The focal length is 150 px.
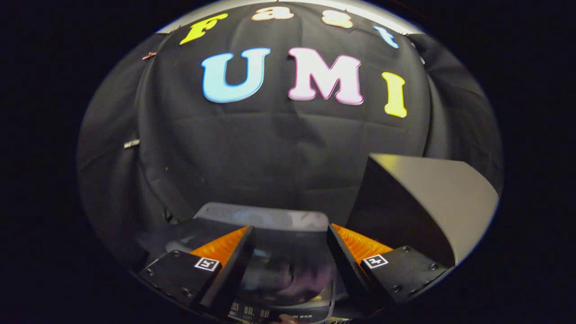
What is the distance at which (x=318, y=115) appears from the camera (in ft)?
1.91

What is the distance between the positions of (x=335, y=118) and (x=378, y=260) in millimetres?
632

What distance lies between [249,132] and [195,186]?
0.46 metres

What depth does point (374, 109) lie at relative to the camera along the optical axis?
582 mm

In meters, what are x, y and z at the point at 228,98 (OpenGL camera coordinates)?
(-0.269, 0.338, -0.519)

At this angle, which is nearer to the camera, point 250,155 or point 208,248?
point 208,248

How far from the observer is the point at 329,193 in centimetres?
73.5

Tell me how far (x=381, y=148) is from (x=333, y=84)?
43.0 centimetres

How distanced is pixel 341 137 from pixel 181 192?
0.94 m

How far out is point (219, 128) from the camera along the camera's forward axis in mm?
565

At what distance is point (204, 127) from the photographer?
1.821ft

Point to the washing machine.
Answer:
(265,218)

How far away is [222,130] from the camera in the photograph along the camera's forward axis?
0.57 meters

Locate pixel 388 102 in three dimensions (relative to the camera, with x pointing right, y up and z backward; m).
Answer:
(0.496, 0.389, -0.565)

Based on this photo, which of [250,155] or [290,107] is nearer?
[290,107]

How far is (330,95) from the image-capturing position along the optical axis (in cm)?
55.0

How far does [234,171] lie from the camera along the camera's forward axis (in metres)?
0.65

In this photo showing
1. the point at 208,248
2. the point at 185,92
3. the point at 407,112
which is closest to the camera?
the point at 208,248

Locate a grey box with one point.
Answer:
(427,198)
